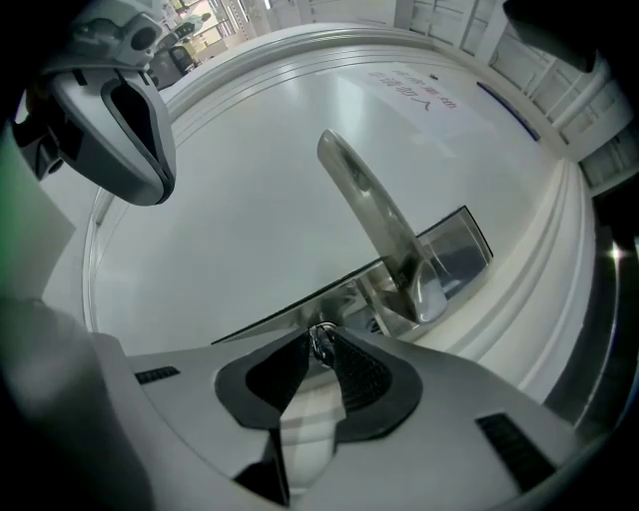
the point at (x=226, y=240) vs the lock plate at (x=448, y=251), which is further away The point at (x=226, y=240).
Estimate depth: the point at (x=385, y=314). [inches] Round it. 5 in.
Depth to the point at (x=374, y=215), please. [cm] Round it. 8 cm.
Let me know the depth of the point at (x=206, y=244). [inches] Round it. 6 in.
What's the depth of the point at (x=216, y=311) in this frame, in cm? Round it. 14 cm.
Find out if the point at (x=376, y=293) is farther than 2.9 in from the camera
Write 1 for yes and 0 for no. 1
